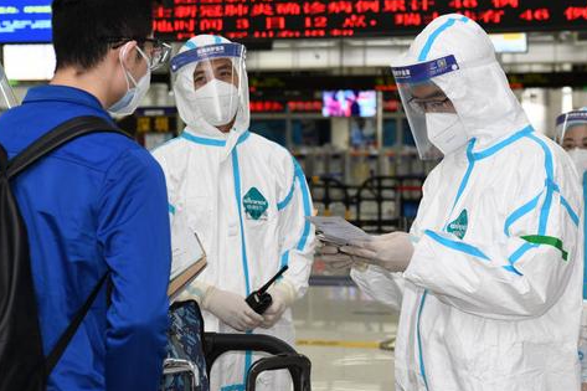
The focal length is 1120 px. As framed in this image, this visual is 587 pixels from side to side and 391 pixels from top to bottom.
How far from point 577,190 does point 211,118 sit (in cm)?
148

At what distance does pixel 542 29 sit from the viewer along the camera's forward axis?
7.58 meters

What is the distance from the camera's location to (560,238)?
99.6 inches

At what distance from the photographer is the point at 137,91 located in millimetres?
2221

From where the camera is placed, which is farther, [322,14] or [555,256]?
[322,14]

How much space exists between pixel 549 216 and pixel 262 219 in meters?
1.36

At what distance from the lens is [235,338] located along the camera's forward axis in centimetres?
272

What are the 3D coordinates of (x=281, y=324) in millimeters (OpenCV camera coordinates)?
(-42, 435, 3779)

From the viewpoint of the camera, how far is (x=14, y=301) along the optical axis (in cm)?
177

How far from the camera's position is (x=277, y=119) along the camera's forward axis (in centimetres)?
2894

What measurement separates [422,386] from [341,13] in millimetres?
5355

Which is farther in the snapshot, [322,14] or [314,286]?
[314,286]

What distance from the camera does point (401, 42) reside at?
23202 mm

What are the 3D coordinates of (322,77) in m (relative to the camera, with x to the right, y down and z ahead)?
(0.41, -1.71, 16.16)

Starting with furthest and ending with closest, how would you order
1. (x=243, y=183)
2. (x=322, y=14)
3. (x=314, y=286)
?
(x=314, y=286)
(x=322, y=14)
(x=243, y=183)

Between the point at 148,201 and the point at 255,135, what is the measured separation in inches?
78.0

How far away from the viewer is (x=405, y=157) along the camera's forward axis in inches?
873

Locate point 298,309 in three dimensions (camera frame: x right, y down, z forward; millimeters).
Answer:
(45, 1044, 10256)

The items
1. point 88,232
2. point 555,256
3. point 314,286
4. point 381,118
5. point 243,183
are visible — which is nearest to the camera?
point 88,232

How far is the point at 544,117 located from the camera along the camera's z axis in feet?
100.0

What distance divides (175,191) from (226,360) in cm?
58

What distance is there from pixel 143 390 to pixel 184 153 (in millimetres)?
1910

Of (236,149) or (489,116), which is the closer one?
(489,116)
